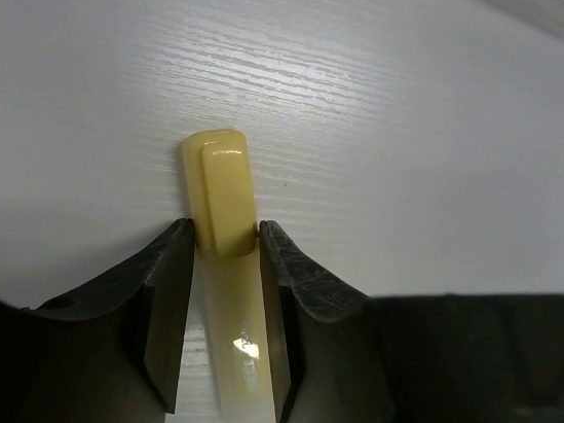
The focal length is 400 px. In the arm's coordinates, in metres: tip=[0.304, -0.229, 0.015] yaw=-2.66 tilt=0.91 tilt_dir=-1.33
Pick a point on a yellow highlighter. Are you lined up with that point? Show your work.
Yellow highlighter: at (222, 183)
Going straight down, the gripper lands at: (224, 227)
Offset right in the image ≈ -0.003 m
Offset up in the image ≈ 0.016 m
Image right, in the arm's axes = (cos(yaw), sin(yaw)) = (cos(-2.66), sin(-2.66)) = (-0.886, -0.463)
Image up, in the arm's axes = (-sin(yaw), cos(yaw)) = (0.463, -0.886)
Move = offset right · image right + offset up · image up = -0.003 · (-0.886, -0.463) + 0.016 · (0.463, -0.886) = (0.010, -0.013) m
New position = tip + move = (0.304, -0.229) + (0.010, -0.013) = (0.314, -0.242) m
Distance to move = √(0.010² + (-0.013)²) = 0.016 m
Lined up (within 0.02 m)? 0.016 < 0.02, so yes
